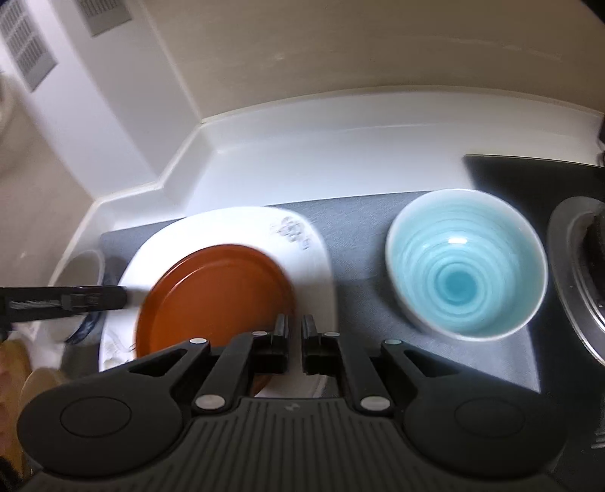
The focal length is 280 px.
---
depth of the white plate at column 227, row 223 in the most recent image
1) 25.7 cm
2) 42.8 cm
1) 25.7 cm
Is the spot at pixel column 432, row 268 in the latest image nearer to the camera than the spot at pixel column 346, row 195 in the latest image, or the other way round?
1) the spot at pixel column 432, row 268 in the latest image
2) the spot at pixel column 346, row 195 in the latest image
1) the spot at pixel column 432, row 268 in the latest image
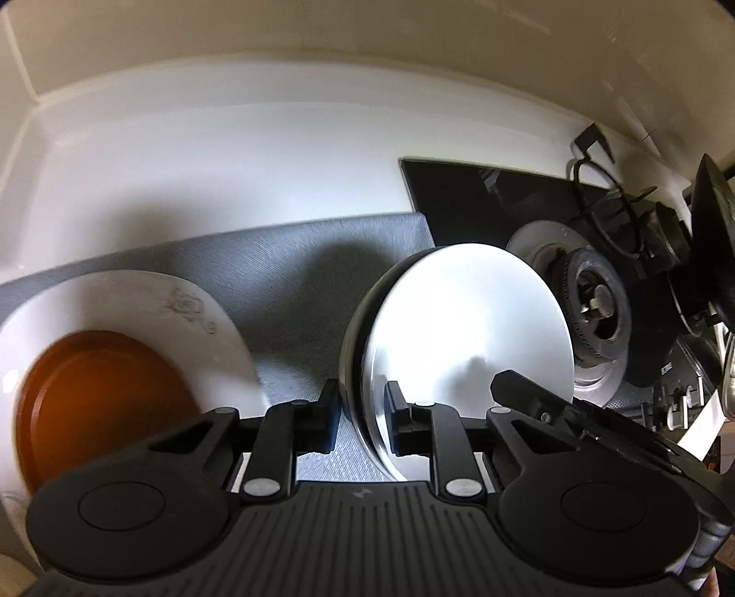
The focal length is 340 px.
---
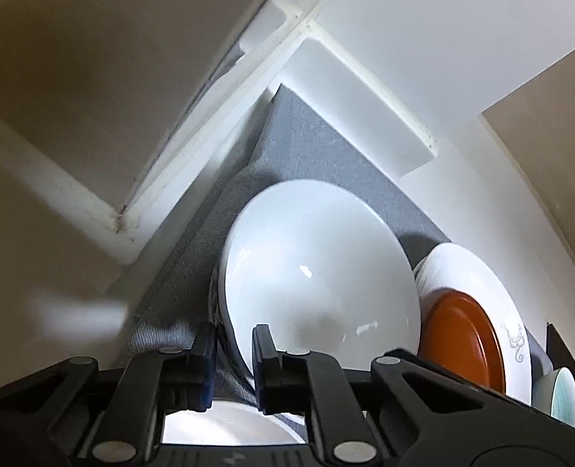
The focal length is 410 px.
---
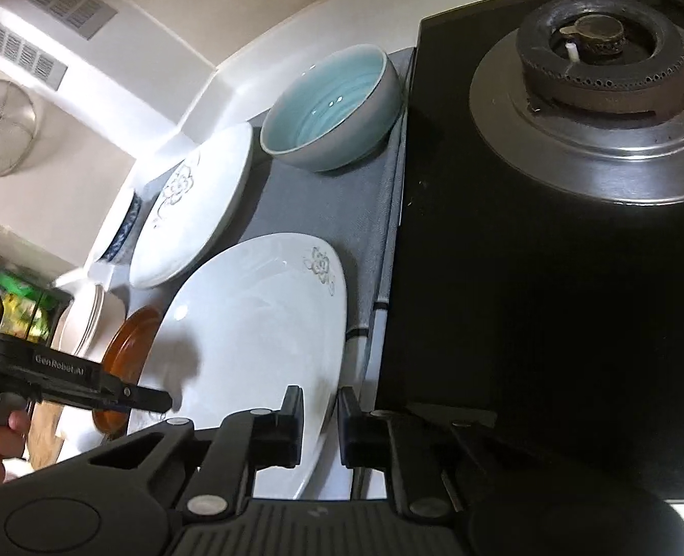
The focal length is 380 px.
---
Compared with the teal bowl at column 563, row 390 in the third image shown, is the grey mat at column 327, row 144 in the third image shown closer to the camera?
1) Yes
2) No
1) Yes
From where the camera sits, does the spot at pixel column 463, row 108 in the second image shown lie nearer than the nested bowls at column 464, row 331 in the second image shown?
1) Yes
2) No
2) No
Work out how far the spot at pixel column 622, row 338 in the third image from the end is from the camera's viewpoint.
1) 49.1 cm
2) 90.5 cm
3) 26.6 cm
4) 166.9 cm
3) 26.6 cm
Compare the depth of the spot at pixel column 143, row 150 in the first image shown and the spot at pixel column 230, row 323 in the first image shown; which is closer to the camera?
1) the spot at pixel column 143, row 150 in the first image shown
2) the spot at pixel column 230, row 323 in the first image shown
2) the spot at pixel column 230, row 323 in the first image shown
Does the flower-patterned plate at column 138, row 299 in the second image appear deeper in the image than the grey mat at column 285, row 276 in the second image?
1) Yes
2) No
2) No
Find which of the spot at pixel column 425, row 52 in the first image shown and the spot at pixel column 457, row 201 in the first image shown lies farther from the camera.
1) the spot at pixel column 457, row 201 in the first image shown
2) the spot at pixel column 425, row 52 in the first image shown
2) the spot at pixel column 425, row 52 in the first image shown
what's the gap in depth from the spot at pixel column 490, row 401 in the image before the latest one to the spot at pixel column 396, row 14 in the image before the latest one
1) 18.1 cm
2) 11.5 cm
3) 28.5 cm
1) 18.1 cm
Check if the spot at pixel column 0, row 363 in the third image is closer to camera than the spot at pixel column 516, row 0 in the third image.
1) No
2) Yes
2) Yes
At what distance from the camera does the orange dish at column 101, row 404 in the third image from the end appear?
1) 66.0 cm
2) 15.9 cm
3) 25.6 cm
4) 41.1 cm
2) 15.9 cm
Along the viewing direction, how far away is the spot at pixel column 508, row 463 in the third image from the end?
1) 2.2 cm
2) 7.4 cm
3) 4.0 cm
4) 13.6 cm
2) 7.4 cm
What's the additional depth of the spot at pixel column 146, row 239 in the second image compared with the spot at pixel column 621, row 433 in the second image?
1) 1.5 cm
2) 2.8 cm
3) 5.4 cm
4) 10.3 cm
4) 10.3 cm
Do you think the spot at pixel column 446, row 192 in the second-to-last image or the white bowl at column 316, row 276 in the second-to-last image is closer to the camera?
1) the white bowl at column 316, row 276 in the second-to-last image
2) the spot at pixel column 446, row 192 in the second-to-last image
1) the white bowl at column 316, row 276 in the second-to-last image
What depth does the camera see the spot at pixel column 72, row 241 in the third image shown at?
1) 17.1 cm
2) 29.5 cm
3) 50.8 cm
1) 17.1 cm
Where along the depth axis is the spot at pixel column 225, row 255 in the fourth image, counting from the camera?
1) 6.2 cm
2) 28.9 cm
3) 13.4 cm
2) 28.9 cm
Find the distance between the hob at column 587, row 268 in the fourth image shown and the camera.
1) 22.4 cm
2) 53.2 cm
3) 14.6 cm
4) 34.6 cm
3) 14.6 cm
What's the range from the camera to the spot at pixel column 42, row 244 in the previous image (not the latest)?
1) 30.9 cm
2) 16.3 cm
2) 16.3 cm
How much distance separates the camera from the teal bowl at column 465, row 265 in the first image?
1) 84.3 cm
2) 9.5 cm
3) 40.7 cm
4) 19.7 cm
4) 19.7 cm
